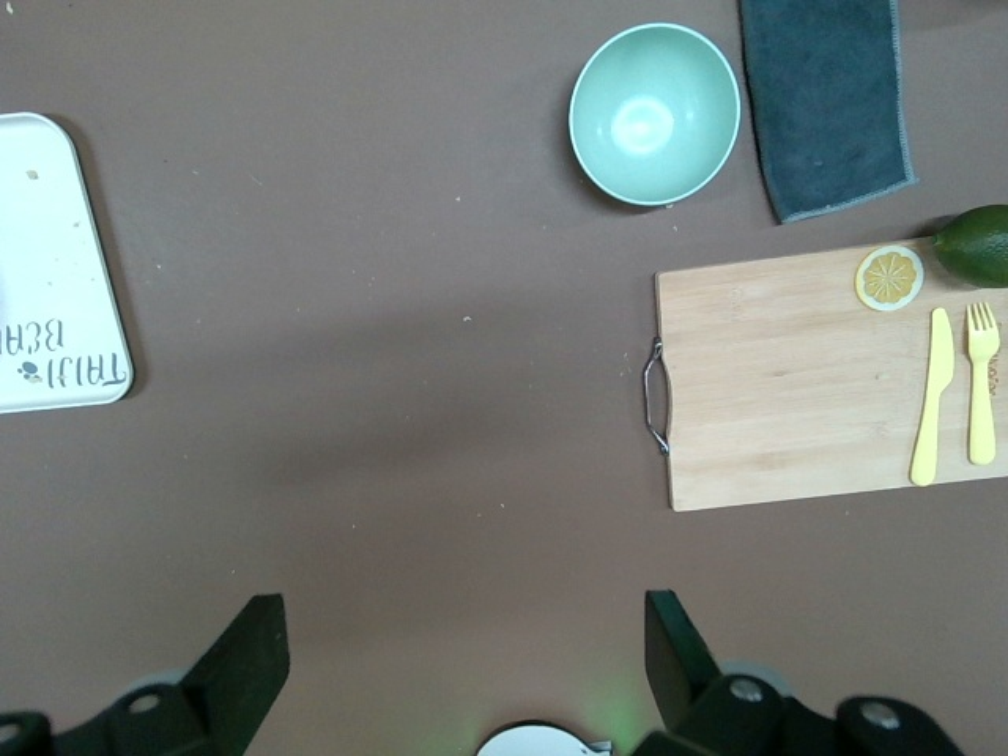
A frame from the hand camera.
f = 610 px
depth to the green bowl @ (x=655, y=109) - 508 millimetres
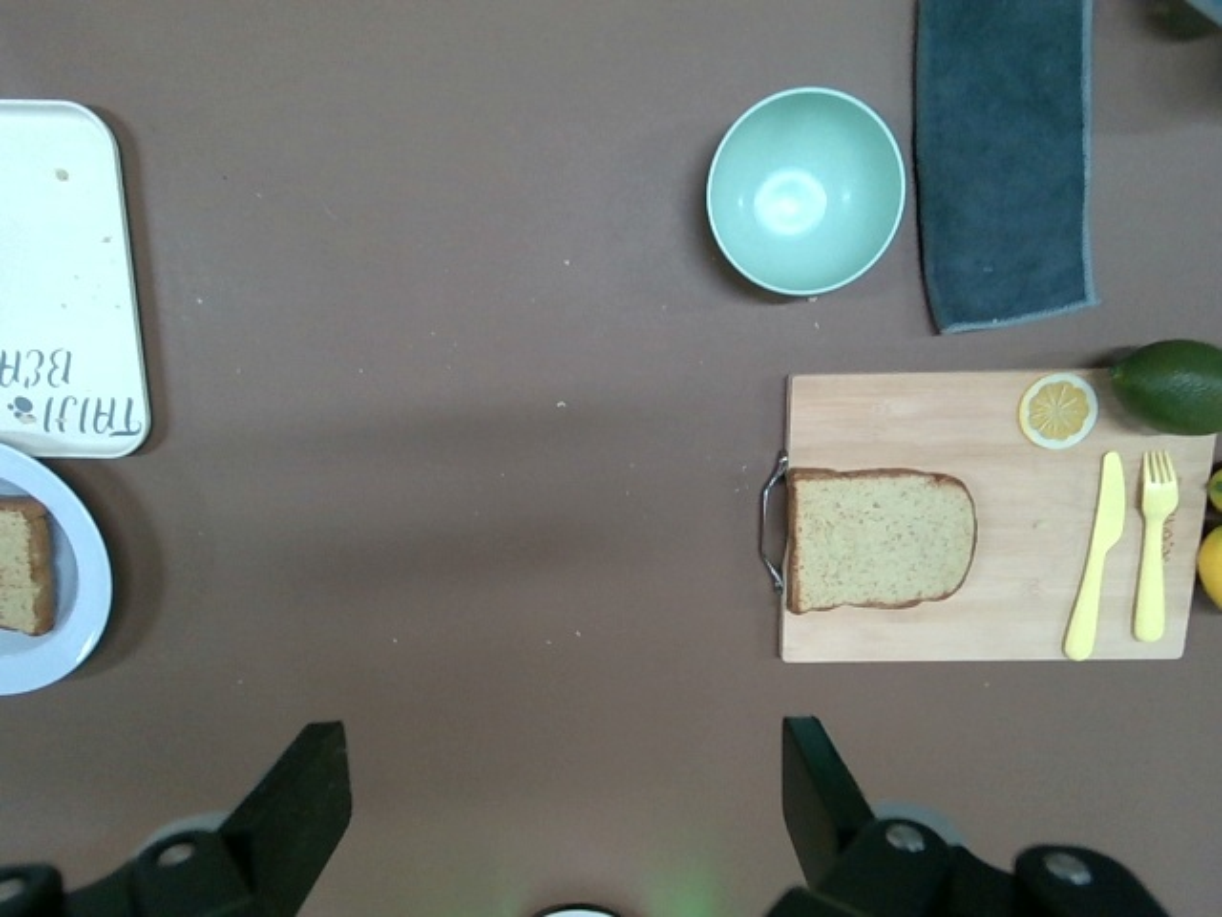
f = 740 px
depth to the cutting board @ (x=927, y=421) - 565 millimetres
